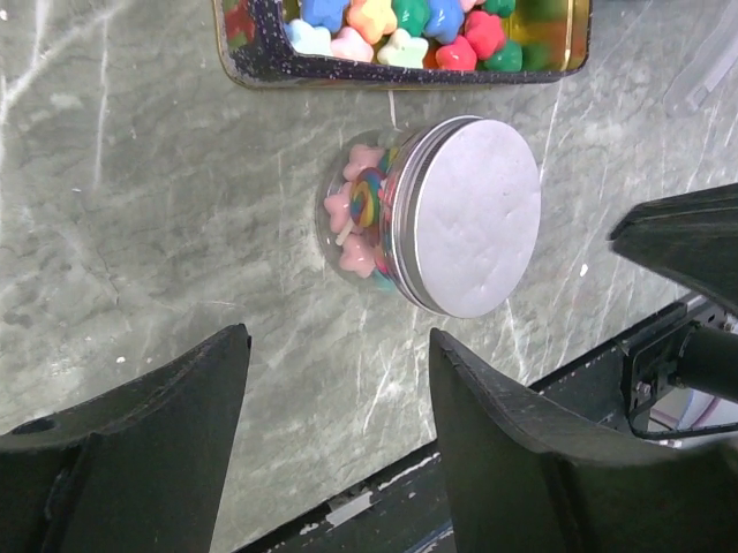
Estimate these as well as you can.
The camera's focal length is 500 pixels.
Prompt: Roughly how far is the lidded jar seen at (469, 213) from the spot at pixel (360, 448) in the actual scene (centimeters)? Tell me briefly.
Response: I get 15.5 cm.

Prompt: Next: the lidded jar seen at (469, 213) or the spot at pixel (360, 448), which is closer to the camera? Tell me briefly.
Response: Looks like the lidded jar seen at (469, 213).

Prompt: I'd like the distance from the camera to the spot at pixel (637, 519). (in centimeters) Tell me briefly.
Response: 4.6 cm.

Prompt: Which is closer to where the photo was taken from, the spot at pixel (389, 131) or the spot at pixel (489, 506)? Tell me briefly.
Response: That's the spot at pixel (489, 506).

